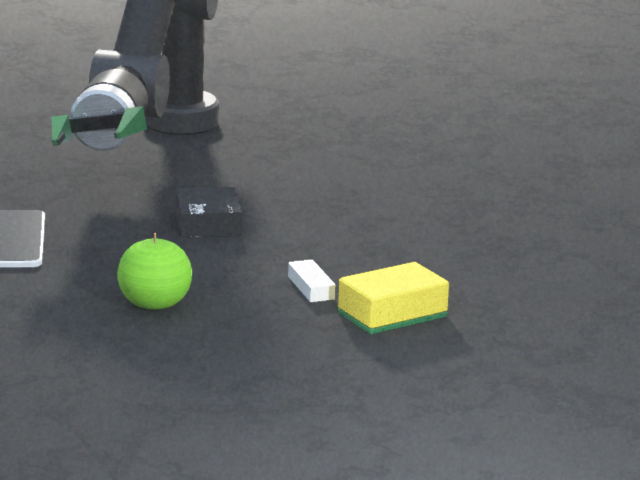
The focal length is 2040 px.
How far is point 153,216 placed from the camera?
237.3 centimetres

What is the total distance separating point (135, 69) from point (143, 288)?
416mm

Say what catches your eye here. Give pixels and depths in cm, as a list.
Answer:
- block (311, 280): 217.0 cm

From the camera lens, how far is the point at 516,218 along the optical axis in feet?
7.90

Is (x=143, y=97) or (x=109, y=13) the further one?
(x=109, y=13)

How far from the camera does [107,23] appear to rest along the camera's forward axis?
312.0cm

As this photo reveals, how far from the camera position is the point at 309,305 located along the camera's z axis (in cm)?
215.0

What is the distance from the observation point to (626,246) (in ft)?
7.67

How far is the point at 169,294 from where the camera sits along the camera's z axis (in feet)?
6.88

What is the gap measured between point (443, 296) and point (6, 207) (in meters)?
0.57

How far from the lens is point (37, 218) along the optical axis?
2.33 meters

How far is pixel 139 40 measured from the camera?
2.44 metres

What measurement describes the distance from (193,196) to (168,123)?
303 millimetres

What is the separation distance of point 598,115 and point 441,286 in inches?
29.36

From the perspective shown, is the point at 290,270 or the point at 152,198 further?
the point at 152,198

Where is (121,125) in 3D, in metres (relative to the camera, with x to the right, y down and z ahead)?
(-0.218, -0.126, 2.242)

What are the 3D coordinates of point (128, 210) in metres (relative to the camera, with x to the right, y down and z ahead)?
(-0.224, -0.035, 2.389)

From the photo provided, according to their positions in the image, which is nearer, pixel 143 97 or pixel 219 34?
pixel 143 97
